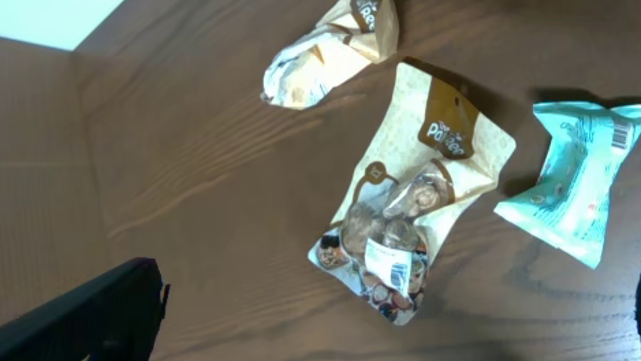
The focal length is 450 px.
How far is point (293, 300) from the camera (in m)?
0.502
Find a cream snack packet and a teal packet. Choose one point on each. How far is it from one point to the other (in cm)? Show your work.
Cream snack packet: at (440, 149), depth ≈ 40.6 cm
Teal packet: at (562, 209), depth ≈ 32.6 cm
Gap across the image ≈ 8.8 cm
Depth gap = 40.6 − 32.6 = 8.0 cm
Distance = √(gap across the image² + depth gap²) = √(8.8² + 8.0²) = 11.9 cm
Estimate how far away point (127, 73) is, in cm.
69.0
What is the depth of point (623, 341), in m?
0.341
